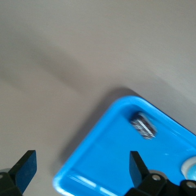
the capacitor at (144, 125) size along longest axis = 5 centimeters
